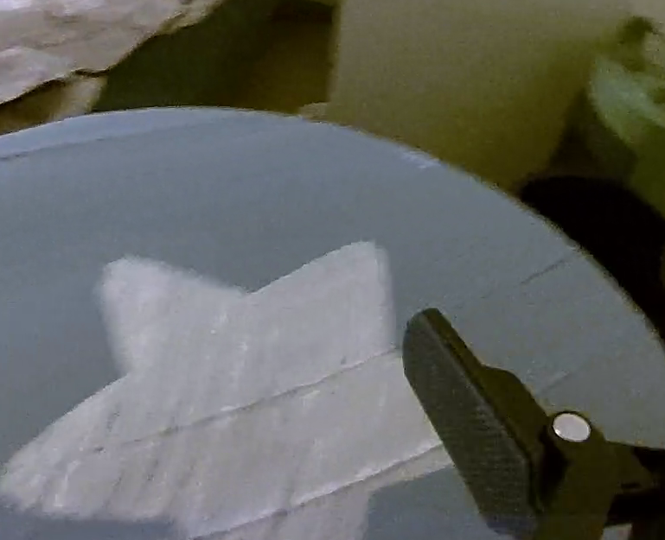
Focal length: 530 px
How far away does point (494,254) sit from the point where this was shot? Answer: Estimated at 33.4 centimeters.
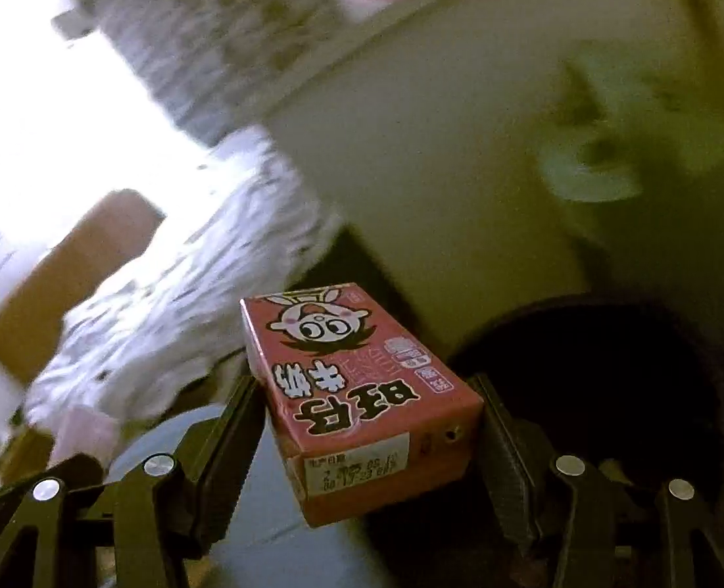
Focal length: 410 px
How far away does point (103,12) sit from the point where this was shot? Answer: Estimated at 156.8 centimeters.
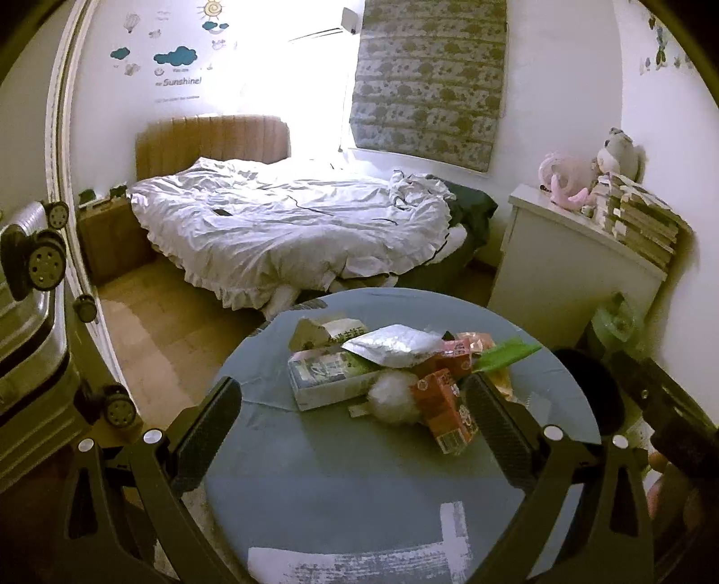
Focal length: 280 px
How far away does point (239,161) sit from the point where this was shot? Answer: Estimated at 207.4 centimeters.
